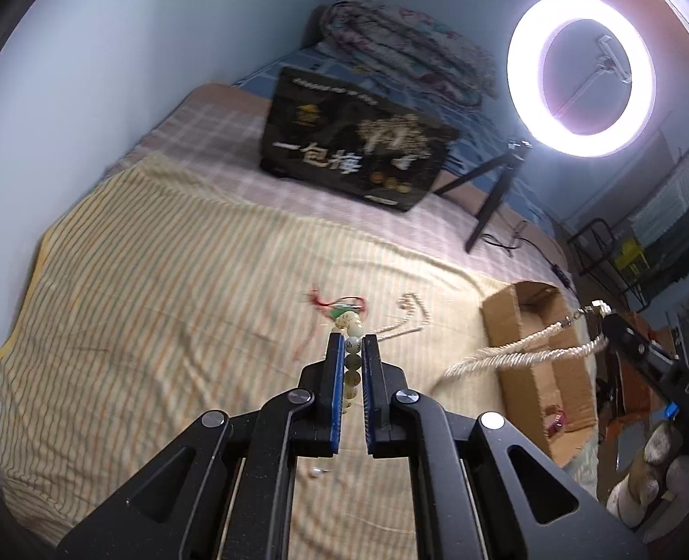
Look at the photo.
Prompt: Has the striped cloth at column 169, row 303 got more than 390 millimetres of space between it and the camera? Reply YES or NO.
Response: NO.

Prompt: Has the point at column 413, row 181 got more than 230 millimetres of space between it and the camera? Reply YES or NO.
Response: YES.

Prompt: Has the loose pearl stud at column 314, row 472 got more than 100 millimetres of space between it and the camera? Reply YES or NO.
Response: YES.

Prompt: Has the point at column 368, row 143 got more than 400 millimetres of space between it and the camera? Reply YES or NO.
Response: NO.

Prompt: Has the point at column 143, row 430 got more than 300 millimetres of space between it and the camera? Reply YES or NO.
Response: NO.

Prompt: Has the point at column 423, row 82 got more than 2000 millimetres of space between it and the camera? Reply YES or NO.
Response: NO.

